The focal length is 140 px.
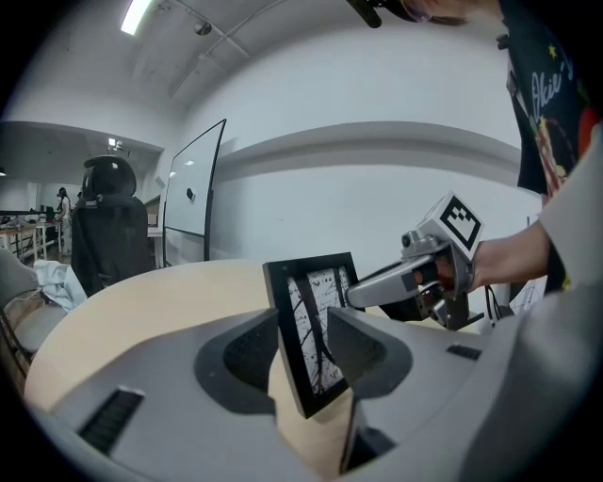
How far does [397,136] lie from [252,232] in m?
1.122

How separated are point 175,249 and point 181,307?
2.471 metres

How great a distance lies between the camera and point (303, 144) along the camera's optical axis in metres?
0.812

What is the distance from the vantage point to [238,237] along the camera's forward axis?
45.11 inches

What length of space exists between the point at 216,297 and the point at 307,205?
0.686 meters

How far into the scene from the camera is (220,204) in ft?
4.169

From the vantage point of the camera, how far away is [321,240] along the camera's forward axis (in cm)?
82.0

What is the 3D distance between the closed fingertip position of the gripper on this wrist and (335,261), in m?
0.062

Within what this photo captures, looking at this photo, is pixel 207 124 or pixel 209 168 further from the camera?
pixel 207 124

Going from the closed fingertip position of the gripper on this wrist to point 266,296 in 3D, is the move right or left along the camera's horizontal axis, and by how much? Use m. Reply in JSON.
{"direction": "left", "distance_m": 0.113}

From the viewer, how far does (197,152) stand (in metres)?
0.978

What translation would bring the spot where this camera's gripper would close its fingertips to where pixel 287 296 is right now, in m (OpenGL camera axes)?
(-0.020, 0.006, -0.006)

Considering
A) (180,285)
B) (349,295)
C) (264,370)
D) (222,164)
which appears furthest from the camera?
(222,164)

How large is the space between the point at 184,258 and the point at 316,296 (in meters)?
2.398

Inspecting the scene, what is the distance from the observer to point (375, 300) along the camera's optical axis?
133 mm

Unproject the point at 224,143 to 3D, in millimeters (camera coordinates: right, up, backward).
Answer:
(-668, 846, -1002)

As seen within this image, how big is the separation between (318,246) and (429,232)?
0.693m

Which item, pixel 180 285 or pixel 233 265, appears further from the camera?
pixel 233 265

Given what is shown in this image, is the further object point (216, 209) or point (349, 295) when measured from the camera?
point (216, 209)

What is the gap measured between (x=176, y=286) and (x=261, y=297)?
27.5 cm

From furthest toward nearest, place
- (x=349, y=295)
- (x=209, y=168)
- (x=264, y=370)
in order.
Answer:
(x=209, y=168) → (x=349, y=295) → (x=264, y=370)

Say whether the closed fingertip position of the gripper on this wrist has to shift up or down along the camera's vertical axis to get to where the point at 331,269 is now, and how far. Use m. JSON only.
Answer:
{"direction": "up", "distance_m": 0.022}

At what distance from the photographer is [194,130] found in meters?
1.398

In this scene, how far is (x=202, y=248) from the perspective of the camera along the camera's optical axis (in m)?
1.466

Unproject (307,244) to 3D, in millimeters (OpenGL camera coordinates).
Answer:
(36, -22, -862)

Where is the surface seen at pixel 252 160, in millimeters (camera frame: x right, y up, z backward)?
(-405, 669, -1055)

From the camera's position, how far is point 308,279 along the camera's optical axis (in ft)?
0.431
